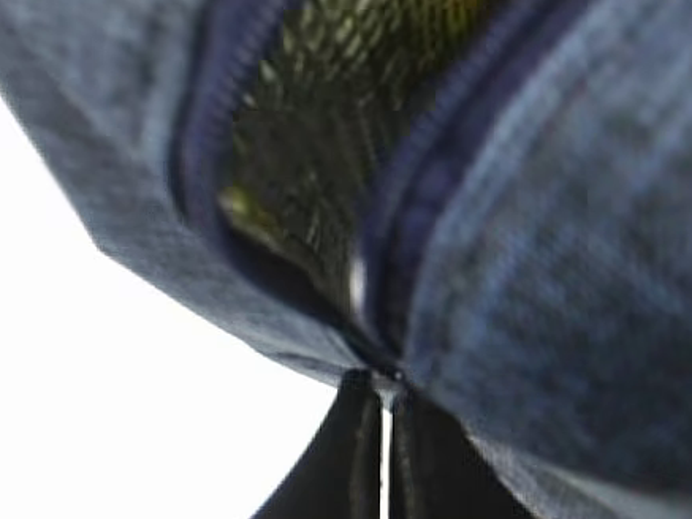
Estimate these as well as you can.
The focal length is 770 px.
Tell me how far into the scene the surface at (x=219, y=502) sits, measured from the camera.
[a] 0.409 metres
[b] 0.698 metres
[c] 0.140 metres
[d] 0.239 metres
d
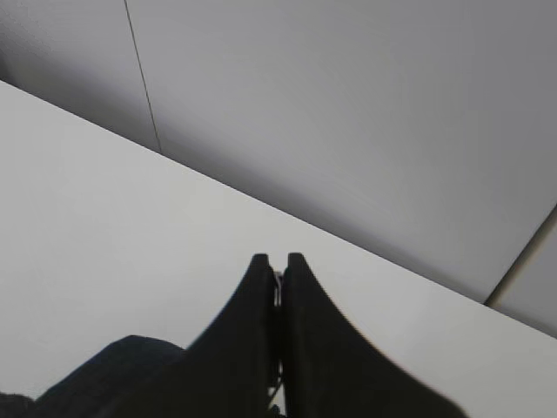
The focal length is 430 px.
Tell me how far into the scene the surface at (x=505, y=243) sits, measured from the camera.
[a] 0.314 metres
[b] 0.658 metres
a
